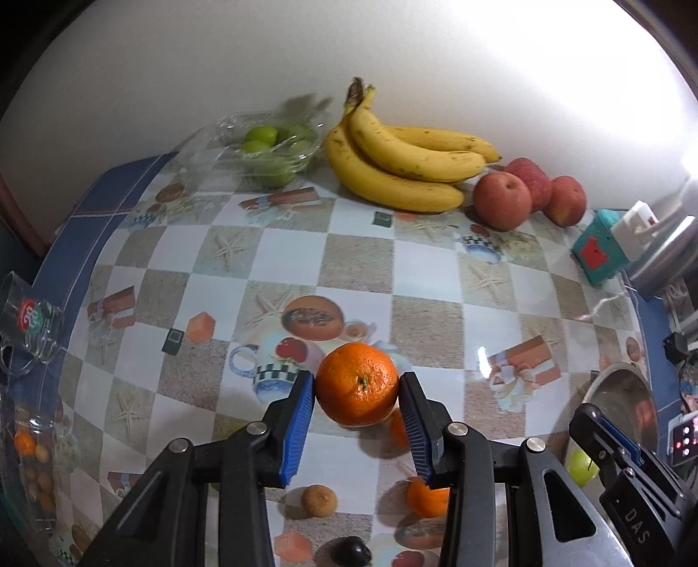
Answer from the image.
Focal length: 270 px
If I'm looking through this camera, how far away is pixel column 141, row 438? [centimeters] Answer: 16.4 cm
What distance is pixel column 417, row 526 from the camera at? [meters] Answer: 0.153 m
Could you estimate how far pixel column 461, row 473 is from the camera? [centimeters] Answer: 5.5 cm
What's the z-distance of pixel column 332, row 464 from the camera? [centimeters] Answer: 17.6 cm
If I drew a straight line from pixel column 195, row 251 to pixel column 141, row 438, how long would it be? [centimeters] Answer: 19.8 cm
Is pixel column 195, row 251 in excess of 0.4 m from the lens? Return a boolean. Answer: false
